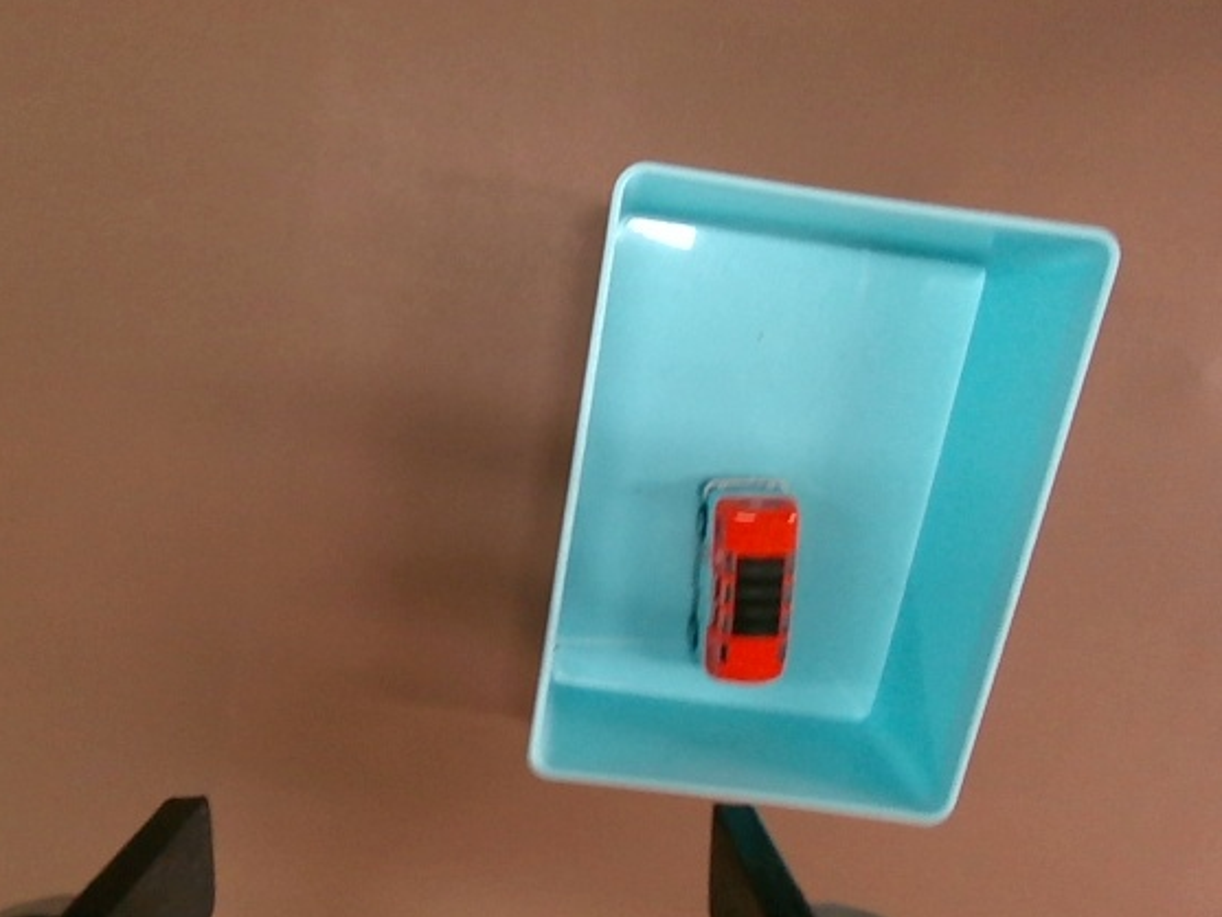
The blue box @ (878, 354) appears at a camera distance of 50.5 cm.
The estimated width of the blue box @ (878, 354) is 25.1 cm.
